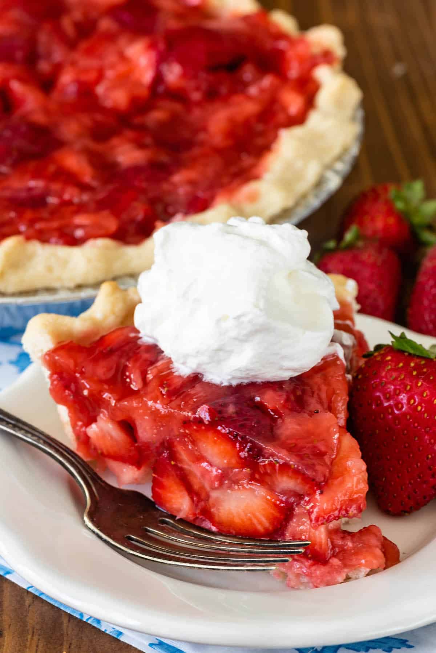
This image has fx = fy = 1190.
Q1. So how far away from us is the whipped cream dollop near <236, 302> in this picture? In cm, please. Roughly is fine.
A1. 33 centimetres

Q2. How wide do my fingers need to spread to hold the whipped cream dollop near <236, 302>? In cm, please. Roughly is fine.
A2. 6 centimetres

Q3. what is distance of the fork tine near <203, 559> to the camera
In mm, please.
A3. 323 millimetres

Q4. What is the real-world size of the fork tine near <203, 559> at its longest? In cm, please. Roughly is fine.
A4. 5 centimetres

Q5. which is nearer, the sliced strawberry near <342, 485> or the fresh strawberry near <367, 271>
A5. the sliced strawberry

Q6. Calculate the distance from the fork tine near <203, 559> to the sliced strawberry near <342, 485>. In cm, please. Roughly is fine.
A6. 4 centimetres

